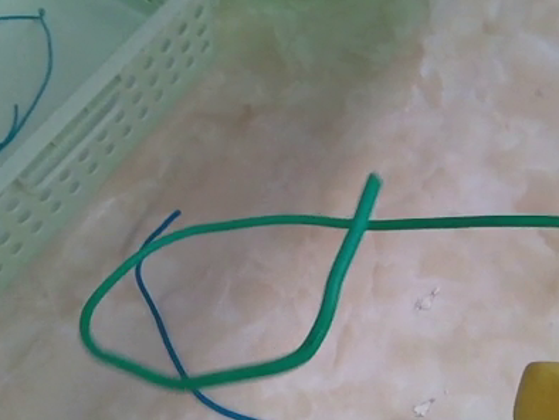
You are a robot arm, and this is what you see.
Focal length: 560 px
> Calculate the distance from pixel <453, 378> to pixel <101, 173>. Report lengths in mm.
It's about 218 millimetres.
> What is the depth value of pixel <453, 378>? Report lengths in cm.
Approximately 27.5 centimetres.
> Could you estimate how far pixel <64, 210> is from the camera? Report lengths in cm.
30.9 centimetres.
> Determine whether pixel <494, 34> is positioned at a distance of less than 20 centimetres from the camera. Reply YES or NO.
NO
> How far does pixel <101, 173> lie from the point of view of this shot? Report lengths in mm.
Pixel <101, 173> sits about 321 millimetres away.
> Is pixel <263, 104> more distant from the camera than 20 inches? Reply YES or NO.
NO
